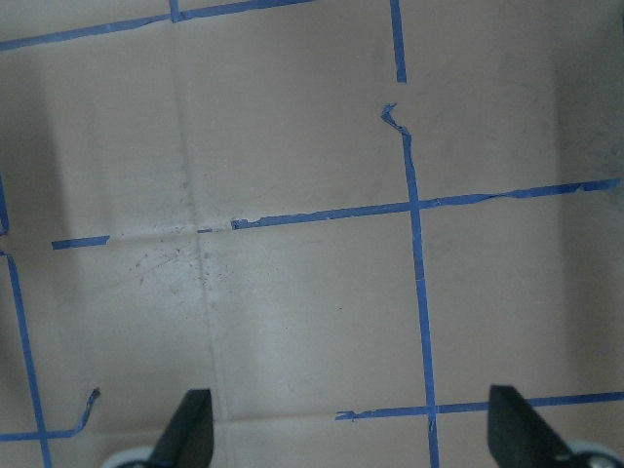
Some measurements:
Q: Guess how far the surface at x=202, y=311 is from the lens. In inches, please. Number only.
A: 21.1
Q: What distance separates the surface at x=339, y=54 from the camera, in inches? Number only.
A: 19.4
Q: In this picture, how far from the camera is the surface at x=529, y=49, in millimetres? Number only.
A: 477
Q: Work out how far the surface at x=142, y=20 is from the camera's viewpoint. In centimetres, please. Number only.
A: 50.6
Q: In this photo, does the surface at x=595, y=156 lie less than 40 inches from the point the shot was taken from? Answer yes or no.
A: Yes.
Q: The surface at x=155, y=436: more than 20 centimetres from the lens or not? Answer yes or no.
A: Yes.
